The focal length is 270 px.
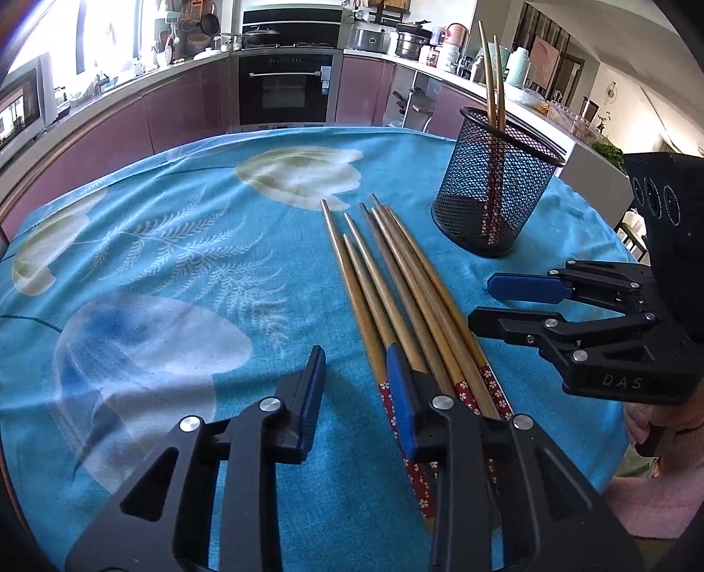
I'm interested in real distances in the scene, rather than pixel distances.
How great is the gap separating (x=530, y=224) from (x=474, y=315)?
18.9 centimetres

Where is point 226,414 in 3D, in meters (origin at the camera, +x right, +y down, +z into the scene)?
(-0.059, 0.060, 0.104)

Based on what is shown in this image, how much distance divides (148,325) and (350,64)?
2.342m

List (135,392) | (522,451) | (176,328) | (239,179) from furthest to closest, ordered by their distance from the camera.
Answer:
(239,179), (176,328), (135,392), (522,451)

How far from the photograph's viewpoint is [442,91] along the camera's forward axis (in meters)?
1.017

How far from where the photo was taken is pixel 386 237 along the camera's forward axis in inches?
7.57

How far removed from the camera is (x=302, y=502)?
3.35 inches

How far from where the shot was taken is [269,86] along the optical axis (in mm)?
1678

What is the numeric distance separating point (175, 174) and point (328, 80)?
84.98 inches

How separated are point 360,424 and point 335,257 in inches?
4.13

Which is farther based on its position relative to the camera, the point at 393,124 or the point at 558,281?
the point at 393,124

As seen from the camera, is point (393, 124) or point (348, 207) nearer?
point (348, 207)

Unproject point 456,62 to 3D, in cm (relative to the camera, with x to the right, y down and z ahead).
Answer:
(62.7, -136.6, 116.3)

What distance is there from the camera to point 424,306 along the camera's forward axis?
0.507 ft

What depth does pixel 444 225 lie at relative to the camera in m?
0.208

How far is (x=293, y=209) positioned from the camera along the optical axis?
20.2 cm

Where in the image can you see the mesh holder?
[495,193]

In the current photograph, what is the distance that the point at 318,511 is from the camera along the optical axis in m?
0.083
